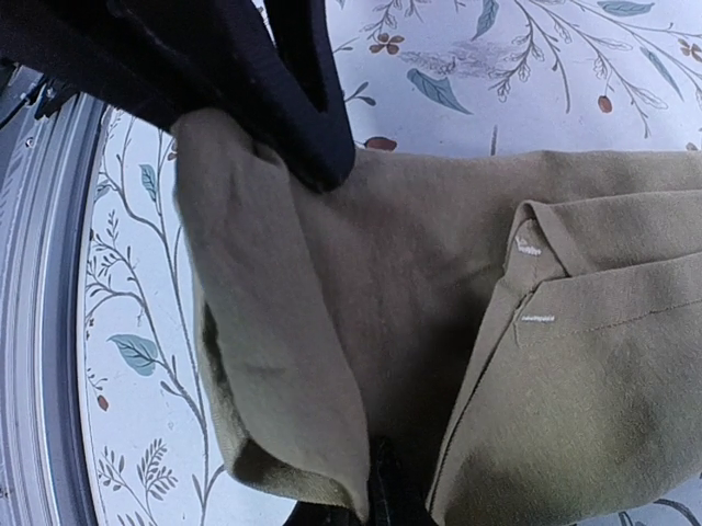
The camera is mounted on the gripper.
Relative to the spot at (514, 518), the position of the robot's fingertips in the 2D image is higher.
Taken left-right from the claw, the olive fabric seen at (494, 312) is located 3.4 cm to the right.
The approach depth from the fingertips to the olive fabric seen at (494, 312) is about 1.2 cm.
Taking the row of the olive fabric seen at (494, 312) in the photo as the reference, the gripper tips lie below it.
